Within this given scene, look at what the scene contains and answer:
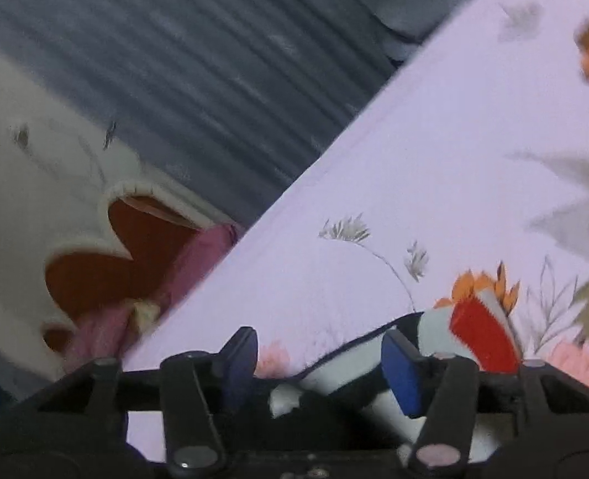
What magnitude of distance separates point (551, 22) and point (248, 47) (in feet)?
4.024

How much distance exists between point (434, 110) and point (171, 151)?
1348 millimetres

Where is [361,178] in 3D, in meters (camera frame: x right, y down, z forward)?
(0.057, -0.052, 0.344)

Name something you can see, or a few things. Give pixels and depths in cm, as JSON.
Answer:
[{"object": "dark red headboard", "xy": [124, 259], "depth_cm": 176.6}]

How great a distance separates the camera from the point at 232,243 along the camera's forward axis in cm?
159.8

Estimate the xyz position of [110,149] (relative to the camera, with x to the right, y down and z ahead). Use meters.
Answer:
(-0.761, -0.366, 1.530)

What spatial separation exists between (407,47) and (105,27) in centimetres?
106.7

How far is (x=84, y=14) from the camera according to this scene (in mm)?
1172

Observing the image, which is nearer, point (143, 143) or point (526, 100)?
point (526, 100)

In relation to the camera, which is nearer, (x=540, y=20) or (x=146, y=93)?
(x=540, y=20)

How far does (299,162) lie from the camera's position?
5.023 ft

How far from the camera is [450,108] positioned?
0.951ft

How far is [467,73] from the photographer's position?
0.293m

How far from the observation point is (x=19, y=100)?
138.5 cm

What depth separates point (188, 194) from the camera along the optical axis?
1616mm

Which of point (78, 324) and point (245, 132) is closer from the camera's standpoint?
point (245, 132)

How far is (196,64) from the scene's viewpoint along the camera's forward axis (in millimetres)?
1319

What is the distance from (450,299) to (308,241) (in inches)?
6.94
